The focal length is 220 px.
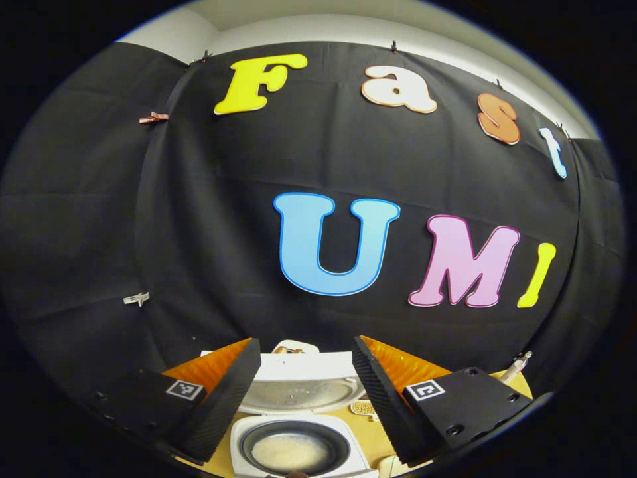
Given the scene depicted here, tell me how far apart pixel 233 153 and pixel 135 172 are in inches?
13.83

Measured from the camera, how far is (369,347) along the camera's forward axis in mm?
120

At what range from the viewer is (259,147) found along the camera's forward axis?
535 millimetres

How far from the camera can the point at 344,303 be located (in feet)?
1.824

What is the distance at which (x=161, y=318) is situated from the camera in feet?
1.885

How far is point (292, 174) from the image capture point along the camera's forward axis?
1.783ft

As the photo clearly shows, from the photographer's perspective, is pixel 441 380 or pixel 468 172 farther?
pixel 468 172

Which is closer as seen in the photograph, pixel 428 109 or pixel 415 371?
pixel 415 371

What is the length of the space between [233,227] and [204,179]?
196mm

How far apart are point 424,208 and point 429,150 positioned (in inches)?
7.50

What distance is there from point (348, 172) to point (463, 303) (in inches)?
21.83

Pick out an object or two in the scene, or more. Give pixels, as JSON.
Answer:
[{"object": "cooker", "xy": [292, 438]}]

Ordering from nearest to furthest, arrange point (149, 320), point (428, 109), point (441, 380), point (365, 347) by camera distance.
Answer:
point (441, 380) < point (365, 347) < point (428, 109) < point (149, 320)

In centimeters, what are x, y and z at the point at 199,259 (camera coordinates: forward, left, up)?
(58.6, 37.2, -7.1)

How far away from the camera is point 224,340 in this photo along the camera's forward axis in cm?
62.2

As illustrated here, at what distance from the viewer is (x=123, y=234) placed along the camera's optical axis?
1.515ft

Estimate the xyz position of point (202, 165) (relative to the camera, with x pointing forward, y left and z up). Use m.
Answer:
(0.549, 0.356, 0.262)

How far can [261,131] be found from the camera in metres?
0.527
